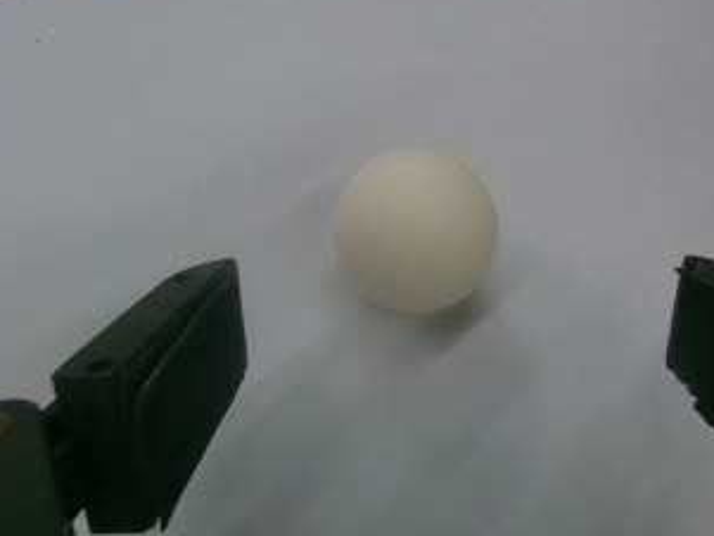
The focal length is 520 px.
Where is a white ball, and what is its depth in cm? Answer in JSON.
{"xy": [413, 228], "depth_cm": 10.9}
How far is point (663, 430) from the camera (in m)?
0.125
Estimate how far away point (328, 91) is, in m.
0.179
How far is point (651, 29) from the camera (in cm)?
23.0
